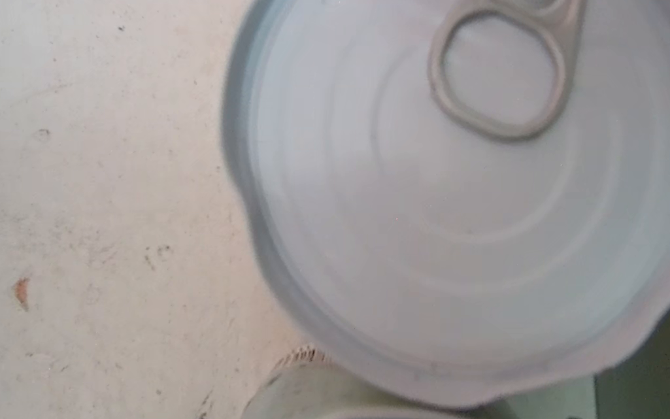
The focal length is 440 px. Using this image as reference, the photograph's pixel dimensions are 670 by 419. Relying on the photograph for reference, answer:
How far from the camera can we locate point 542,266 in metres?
0.061

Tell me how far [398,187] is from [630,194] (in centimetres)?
3.4

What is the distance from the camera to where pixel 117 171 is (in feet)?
0.427

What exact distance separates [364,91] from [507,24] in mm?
23

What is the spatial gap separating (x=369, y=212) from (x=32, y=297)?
0.367ft

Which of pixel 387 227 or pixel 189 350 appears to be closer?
pixel 387 227

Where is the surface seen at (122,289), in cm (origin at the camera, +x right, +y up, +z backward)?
(-5.8, -2.1, -12.9)

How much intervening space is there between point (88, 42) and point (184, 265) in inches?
2.57

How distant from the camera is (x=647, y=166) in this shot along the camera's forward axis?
2.36 inches

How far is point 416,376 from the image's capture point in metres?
0.063

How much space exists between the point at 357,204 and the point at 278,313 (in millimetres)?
70

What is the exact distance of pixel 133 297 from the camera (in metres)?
0.129

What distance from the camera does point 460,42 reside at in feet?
0.207

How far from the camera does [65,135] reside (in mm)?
131

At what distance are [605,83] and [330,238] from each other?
0.046 metres

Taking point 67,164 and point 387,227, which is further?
point 67,164

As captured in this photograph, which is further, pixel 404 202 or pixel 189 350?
pixel 189 350

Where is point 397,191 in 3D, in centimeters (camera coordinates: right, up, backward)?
(1.0, 0.2, -6.4)

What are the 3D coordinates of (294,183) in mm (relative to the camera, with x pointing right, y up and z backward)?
(-6, 4, -65)

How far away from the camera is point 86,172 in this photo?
131mm

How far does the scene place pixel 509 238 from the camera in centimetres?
6.2
